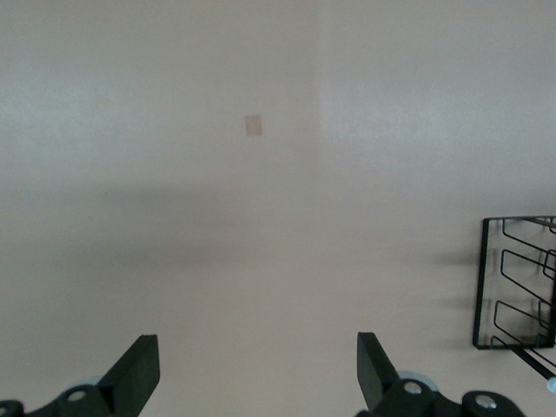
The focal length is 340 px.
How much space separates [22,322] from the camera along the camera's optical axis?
55.6cm

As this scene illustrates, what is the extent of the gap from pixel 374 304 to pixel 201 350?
0.987 feet

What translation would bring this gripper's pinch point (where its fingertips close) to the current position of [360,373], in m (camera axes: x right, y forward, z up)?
(0.045, -0.020, -0.007)

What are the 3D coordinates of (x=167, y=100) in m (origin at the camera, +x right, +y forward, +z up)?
(-0.168, 0.497, 0.166)

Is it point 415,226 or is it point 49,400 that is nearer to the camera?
point 415,226

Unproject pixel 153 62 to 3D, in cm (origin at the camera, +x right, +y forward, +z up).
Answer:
(-18.5, 48.7, 21.9)

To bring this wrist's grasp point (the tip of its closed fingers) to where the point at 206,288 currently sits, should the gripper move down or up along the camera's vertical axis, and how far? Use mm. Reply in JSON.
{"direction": "down", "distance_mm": 63}

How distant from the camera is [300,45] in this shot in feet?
1.592

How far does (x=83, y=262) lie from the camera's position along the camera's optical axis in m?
0.540

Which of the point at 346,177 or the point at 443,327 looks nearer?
the point at 346,177

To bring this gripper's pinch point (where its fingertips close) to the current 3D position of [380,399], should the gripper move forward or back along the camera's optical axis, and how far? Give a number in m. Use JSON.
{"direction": "back", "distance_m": 0.055}

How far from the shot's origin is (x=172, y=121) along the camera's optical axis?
0.502m

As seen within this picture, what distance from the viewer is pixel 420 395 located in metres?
0.100

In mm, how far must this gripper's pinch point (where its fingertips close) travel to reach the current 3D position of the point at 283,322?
415

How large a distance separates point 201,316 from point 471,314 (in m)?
0.453

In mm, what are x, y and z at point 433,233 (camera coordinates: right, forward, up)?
(245, 537, -34)

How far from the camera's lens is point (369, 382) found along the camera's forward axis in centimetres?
12.8

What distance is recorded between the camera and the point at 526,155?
1.695 feet

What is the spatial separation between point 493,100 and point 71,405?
23.61 inches

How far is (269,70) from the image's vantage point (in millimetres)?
491

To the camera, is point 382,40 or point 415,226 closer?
point 382,40

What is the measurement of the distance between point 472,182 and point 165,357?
0.578m

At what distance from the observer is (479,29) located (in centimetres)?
48.4

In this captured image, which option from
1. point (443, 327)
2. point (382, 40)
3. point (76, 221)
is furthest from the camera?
point (443, 327)

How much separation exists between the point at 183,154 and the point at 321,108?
0.715ft

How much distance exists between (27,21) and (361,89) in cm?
48.8

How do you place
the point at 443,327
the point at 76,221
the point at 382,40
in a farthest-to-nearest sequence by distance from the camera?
the point at 443,327, the point at 76,221, the point at 382,40
